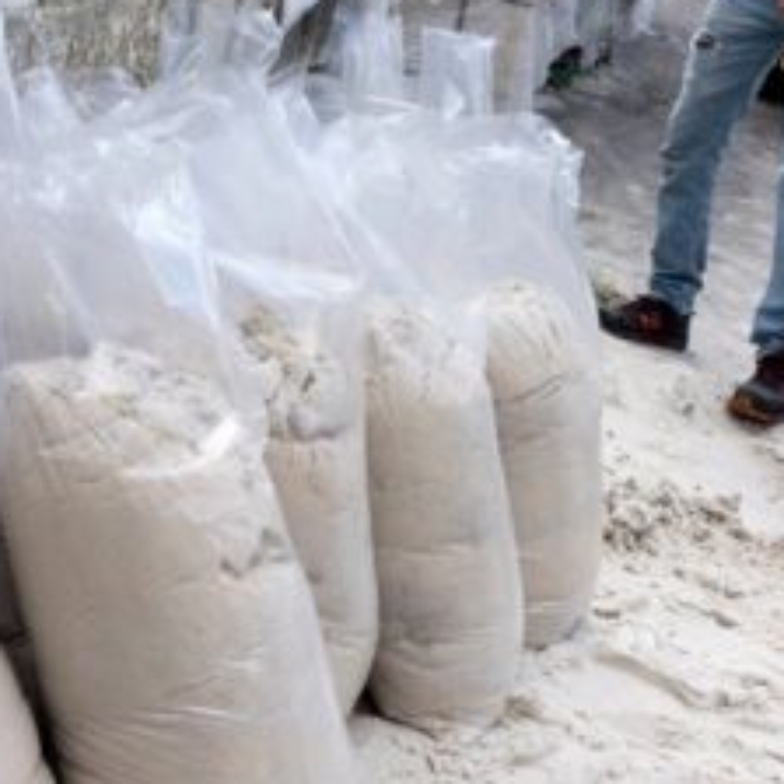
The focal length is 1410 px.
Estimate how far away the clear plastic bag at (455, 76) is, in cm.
261.1
